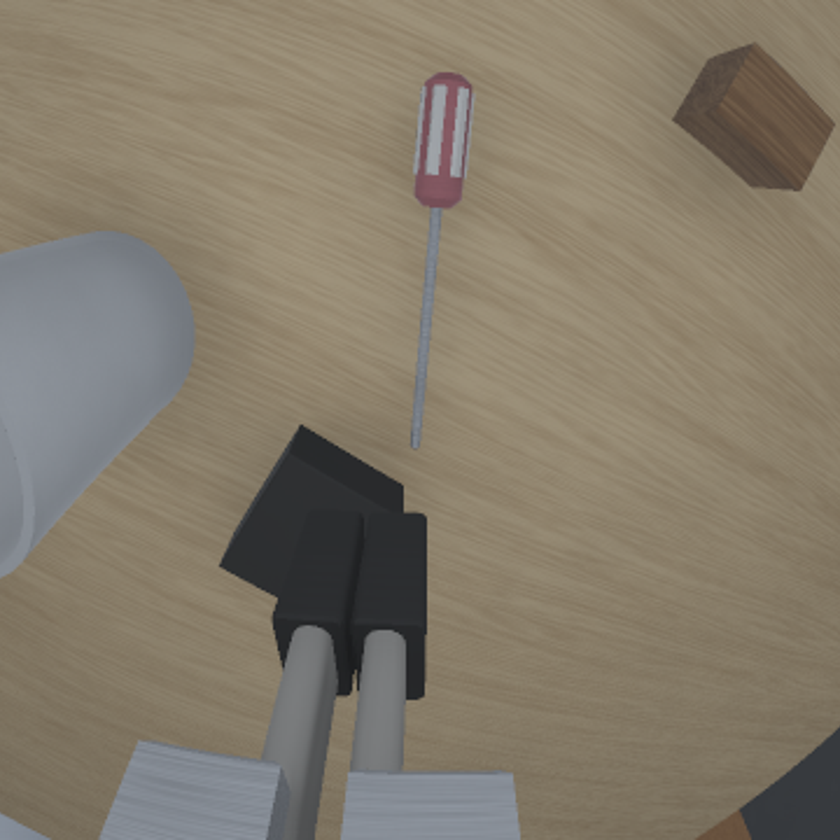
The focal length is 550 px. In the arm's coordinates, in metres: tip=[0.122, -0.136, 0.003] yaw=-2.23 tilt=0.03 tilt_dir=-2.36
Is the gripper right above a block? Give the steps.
Block: at (297, 491)
Where the gripper would land: (388, 372)
Offset right in the picture ≈ -0.031 m
Offset up in the picture ≈ -0.034 m
Picture right, in the arm's axes = (cos(yaw), sin(yaw)) = (cos(-2.23), sin(-2.23)) = (-0.612, -0.790)
Picture up, in the arm's axes = (-sin(yaw), cos(yaw)) = (0.790, -0.612)
Move = offset right × picture right + offset up × picture up = -0.031 × (-0.612, -0.790) + (-0.034) × (0.790, -0.612) = (-0.008, 0.045) m
New position = tip + move = (0.122, -0.136) + (-0.008, 0.045) = (0.114, -0.091) m
Length of the move = √((-0.008)² + 0.045²) = 0.046 m
Lined up (within 0.02 m)? 0.046 ≥ 0.02, so no
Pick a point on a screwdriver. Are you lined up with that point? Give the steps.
Screwdriver: at (437, 192)
Where the gripper would land: (388, 372)
Offset right in the picture ≈ 0.014 m
Offset up in the picture ≈ 0.062 m
Picture right, in the arm's axes = (cos(yaw), sin(yaw)) = (cos(-2.23), sin(-2.23)) = (-0.612, -0.790)
Picture up, in the arm's axes = (-sin(yaw), cos(yaw)) = (0.790, -0.612)
Move = offset right × picture right + offset up × picture up = 0.014 × (-0.612, -0.790) + 0.062 × (0.790, -0.612) = (0.040, -0.049) m
New position = tip + move = (0.122, -0.136) + (0.040, -0.049) = (0.162, -0.185) m
Length of the move = √(0.040² + (-0.049)²) = 0.063 m
Lined up (within 0.02 m)? 0.063 ≥ 0.02, so no
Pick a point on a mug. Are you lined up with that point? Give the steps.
Mug: at (47, 376)
Where the gripper would land: (388, 372)
Offset right in the picture ≈ -0.071 m
Offset up in the picture ≈ 0.028 m
Picture right, in the arm's axes = (cos(yaw), sin(yaw)) = (cos(-2.23), sin(-2.23)) = (-0.612, -0.790)
Picture up, in the arm's axes = (-sin(yaw), cos(yaw)) = (0.790, -0.612)
Move = offset right × picture right + offset up × picture up = -0.071 × (-0.612, -0.790) + 0.028 × (0.790, -0.612) = (0.066, 0.039) m
New position = tip + move = (0.122, -0.136) + (0.066, 0.039) = (0.188, -0.097) m
Length of the move = √(0.066² + 0.039²) = 0.077 m
Lined up (within 0.02 m)? 0.077 ≥ 0.02, so no
